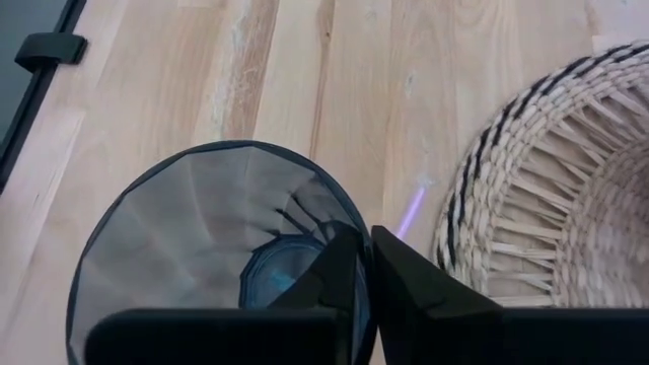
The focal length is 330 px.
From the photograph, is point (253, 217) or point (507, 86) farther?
point (507, 86)

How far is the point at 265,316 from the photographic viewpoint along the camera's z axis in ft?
0.114

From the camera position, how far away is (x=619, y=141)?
7.85 inches

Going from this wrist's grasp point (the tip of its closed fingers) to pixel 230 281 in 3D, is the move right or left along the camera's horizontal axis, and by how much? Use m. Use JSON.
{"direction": "left", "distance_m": 0.045}

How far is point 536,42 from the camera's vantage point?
0.774 feet

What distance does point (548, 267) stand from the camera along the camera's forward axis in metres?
0.181

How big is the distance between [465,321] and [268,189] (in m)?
0.077

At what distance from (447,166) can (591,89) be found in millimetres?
107

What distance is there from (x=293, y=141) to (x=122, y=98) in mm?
147

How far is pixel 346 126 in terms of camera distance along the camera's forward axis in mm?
230

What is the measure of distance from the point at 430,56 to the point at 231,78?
0.496ft

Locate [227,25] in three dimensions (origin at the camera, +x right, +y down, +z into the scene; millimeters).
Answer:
(-82, -132, 272)

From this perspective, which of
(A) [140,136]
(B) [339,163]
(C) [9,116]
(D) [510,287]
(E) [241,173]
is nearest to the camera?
(E) [241,173]

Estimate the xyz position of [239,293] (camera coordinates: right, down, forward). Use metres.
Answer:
(-0.031, 0.039, 0.117)

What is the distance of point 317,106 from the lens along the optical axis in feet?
0.779

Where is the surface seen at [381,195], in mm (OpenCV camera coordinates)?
(36, 7, 211)

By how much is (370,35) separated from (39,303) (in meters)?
0.295

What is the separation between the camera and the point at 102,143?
24.7 centimetres

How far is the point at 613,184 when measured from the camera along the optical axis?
19.1 cm

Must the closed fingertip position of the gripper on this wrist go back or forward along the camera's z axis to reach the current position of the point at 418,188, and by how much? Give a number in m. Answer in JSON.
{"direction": "forward", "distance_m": 0.100}

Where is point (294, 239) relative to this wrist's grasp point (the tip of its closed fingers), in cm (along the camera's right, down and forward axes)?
(-2.1, 0.0, 0.4)

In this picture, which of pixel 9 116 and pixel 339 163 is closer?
pixel 339 163

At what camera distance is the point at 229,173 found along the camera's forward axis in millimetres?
108

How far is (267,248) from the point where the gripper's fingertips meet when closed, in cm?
3.2

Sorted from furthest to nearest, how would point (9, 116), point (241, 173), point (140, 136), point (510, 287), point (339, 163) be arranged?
point (9, 116), point (140, 136), point (339, 163), point (510, 287), point (241, 173)

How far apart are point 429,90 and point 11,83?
0.344m
